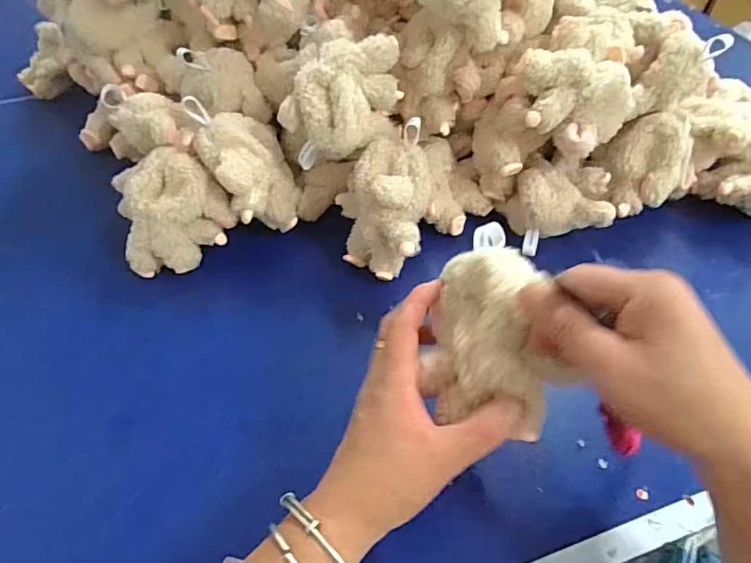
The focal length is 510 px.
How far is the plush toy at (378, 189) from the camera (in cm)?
46.3
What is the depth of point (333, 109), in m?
0.416
